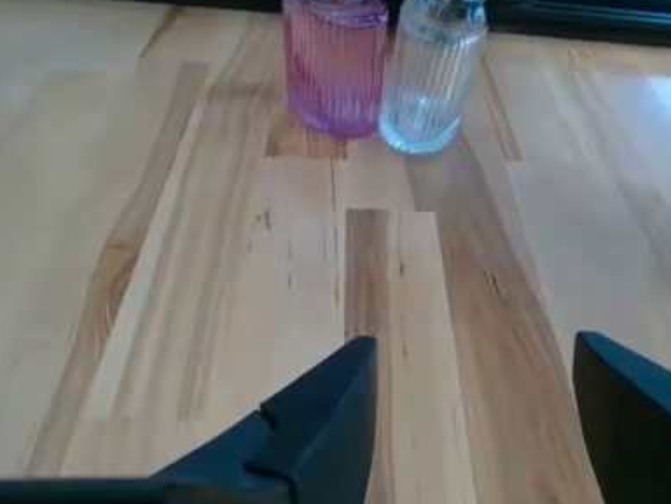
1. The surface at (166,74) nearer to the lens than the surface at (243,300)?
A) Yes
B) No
B
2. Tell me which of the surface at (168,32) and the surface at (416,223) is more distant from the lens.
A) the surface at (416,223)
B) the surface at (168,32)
B
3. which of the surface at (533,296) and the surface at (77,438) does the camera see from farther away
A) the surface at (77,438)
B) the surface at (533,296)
B
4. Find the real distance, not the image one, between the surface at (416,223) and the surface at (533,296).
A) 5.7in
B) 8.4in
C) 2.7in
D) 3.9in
C
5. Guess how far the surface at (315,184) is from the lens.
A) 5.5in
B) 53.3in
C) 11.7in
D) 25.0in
C
